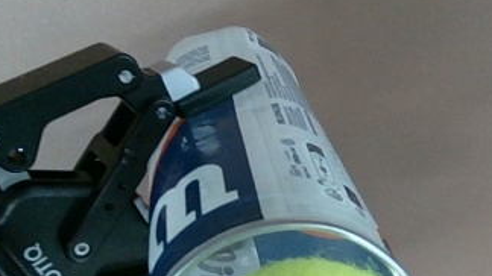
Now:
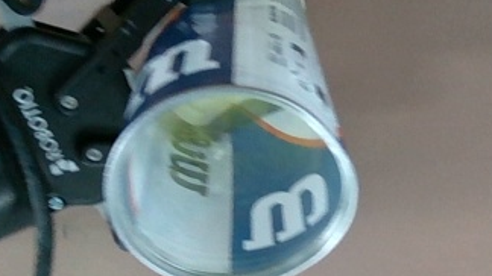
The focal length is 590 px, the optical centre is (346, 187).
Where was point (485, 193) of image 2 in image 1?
out of view
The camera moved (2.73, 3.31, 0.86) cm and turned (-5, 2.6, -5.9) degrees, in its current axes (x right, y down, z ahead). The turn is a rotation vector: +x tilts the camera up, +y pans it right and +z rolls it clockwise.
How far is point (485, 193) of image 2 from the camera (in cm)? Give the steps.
Same point in image 1: out of view, so can't triangulate
Depth ≈ 43.7 cm
